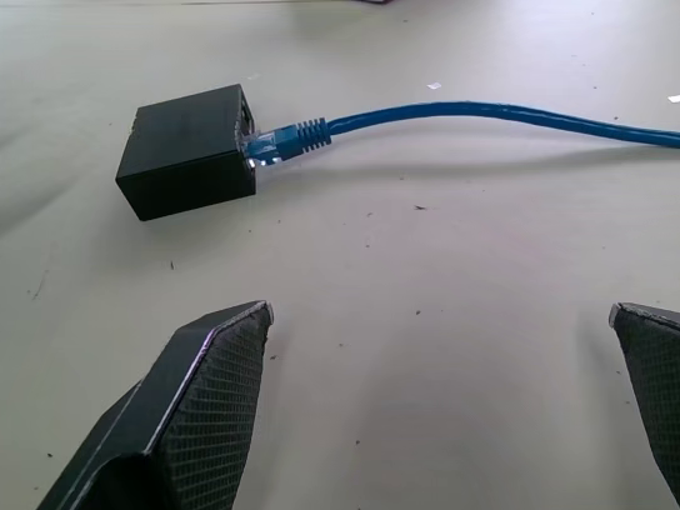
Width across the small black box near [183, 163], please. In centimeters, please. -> Just about 4.1 centimeters.
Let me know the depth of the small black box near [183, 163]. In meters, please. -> It's about 0.155 meters away.
